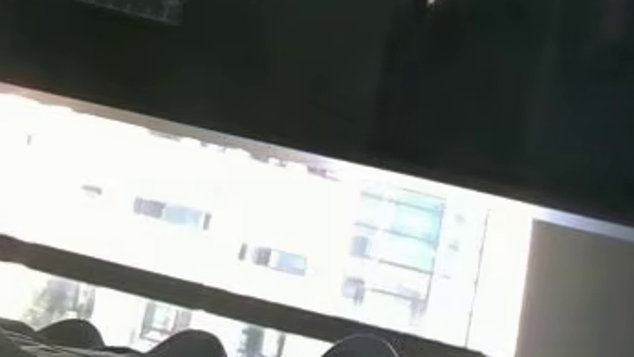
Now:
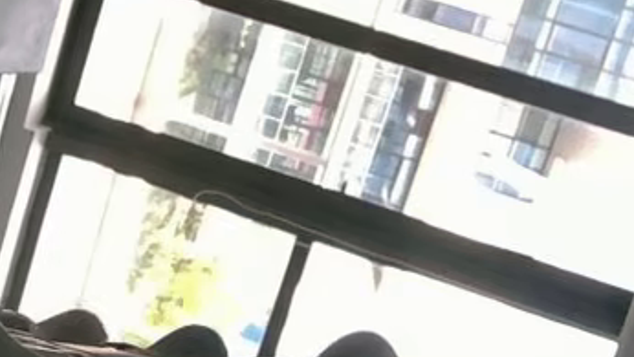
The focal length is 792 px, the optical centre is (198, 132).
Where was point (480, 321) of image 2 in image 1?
out of view
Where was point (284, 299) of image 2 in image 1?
out of view
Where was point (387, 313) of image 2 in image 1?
out of view
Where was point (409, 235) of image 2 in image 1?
out of view
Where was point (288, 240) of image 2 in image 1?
out of view
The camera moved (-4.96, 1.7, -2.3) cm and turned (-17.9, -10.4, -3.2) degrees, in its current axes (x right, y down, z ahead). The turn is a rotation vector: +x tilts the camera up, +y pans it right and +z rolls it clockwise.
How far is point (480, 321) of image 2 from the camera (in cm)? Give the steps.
Match in image 1: out of view, so can't triangulate
Estimated depth ≈ 175.4 cm
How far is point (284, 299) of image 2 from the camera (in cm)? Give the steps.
Match in image 1: out of view, so can't triangulate
Estimated depth ≈ 185.7 cm
